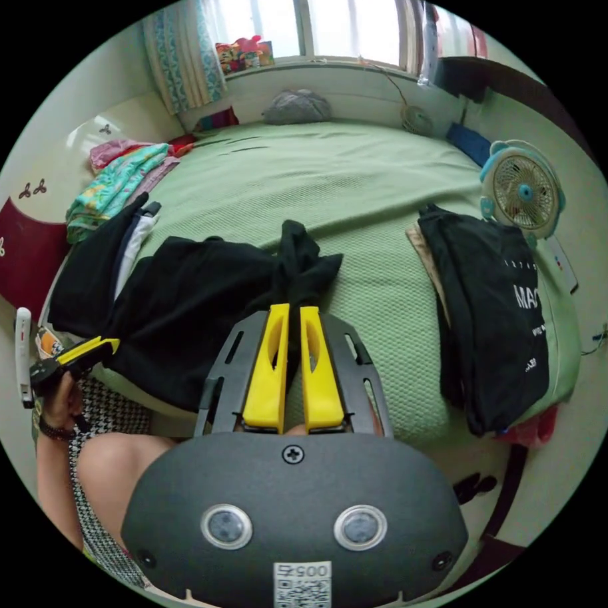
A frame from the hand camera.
### How distant is the spot at pixel (337,231) from the spot at pixel (341,266), in cm? Just the number.
7

### Which of the spot at pixel (218,165) and the spot at pixel (341,266) is at the front, depth-wise?
spot at pixel (341,266)

### quick q: the spot at pixel (330,230) under 50 centimetres from the cam?
Yes

### What is the direct line distance between the spot at pixel (330,230) and the spot at pixel (354,262), in cm? Just the number.
7

### Tell me which of the spot at pixel (354,262) and the spot at pixel (407,313) is more distant from the lens.
spot at pixel (354,262)

### Could you estimate how far the spot at pixel (296,182) is from the camera, in cm? Just the number.
38

